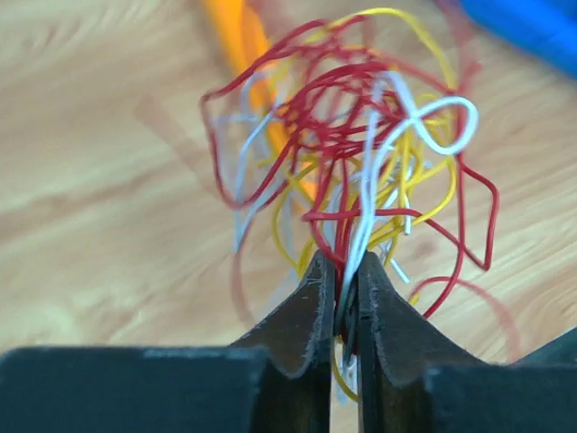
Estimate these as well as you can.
Camera distance of the spot at [559, 277] in centimeters?
36.8 centimeters.
Depth to the spot at [376, 340], please. (Unit: centimeters)
8.1 centimeters.
Range to the spot at [457, 65] in centimeters?
37.2 centimeters.
I'd like to know the distance between the spot at [376, 9] and the spot at [376, 340]. (Unit: centimeters)
34.6 centimeters.
distance the spot at [122, 284] and the spot at [457, 65]
(Unit: centimeters)
30.8 centimeters.
How far from the camera would you say the spot at [515, 45] is in centimeters?
37.6 centimeters.
